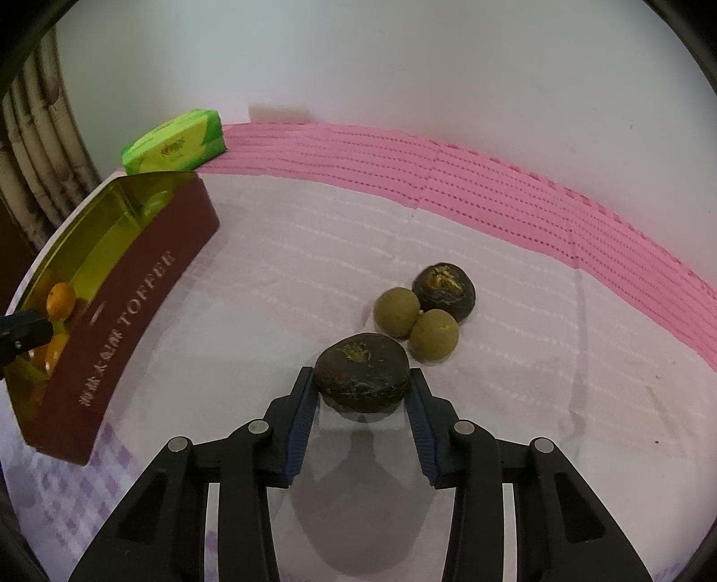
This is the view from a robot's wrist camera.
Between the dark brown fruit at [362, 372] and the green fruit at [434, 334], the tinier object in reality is the green fruit.
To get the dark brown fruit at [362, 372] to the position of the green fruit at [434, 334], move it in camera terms 3 centimeters to the right, 1 centimeter up and 2 centimeters forward.
